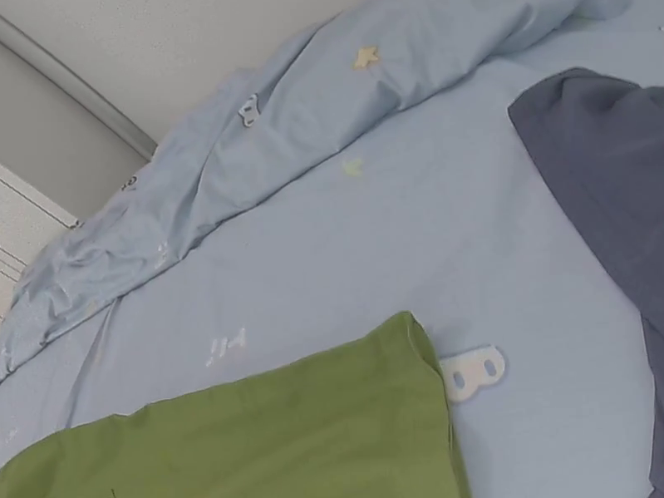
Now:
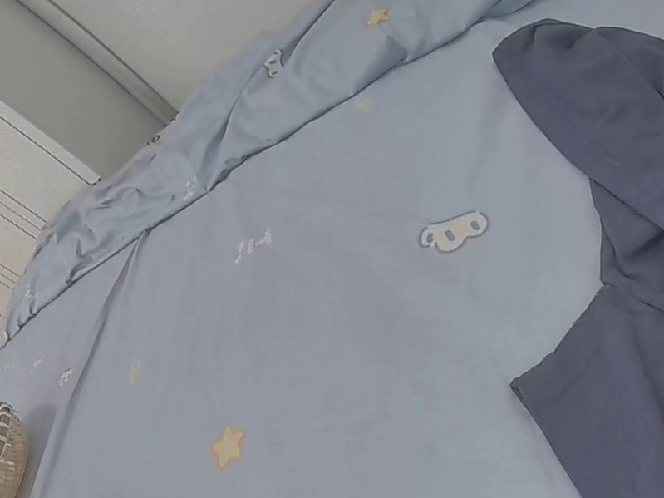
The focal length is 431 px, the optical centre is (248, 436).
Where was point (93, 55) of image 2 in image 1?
[69, 88]
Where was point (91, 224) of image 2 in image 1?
[63, 284]
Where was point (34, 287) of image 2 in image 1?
[10, 345]
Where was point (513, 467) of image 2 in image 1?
out of view
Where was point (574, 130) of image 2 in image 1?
[621, 237]
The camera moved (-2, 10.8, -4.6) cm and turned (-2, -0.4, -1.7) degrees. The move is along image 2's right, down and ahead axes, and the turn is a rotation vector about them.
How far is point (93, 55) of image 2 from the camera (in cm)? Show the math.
Match in image 1: (69, 88)
Lens distortion: too large to triangulate
Estimated depth ≈ 121.3 cm
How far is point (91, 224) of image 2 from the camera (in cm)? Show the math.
Match in image 1: (63, 284)
Lens distortion: too large to triangulate
Estimated depth ≈ 83.5 cm
